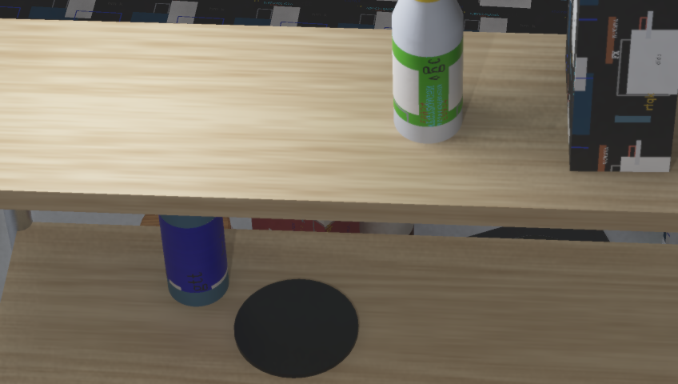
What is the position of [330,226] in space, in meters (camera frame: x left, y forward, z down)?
(0.007, 1.774, 0.026)

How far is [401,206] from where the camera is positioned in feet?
4.637

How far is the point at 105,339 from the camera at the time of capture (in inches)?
63.28

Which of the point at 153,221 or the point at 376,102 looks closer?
the point at 376,102

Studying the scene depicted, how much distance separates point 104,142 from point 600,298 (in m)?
0.387

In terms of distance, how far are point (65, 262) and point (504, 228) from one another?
451mm

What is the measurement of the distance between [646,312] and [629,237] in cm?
35.0

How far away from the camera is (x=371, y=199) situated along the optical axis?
1.414 meters

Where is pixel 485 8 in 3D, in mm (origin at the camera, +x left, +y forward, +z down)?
(-222, 3467, -278)

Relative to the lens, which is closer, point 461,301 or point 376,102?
point 376,102

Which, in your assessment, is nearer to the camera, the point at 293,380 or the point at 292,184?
the point at 292,184

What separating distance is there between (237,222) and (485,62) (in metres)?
0.530

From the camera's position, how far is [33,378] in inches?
62.42

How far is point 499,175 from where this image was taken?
56.11 inches

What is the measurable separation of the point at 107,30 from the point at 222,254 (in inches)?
7.29

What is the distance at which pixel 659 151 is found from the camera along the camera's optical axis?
1.409 m

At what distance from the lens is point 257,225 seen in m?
1.842

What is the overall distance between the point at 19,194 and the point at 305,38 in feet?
0.729

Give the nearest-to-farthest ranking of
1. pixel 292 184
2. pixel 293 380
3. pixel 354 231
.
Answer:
pixel 292 184
pixel 293 380
pixel 354 231

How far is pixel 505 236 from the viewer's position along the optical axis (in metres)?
1.948

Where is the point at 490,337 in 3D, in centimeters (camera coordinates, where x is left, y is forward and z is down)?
(-10.6, 159.8, 10.1)

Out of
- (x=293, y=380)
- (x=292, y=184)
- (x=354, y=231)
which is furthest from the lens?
(x=354, y=231)

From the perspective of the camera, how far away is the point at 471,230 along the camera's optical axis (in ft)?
6.448
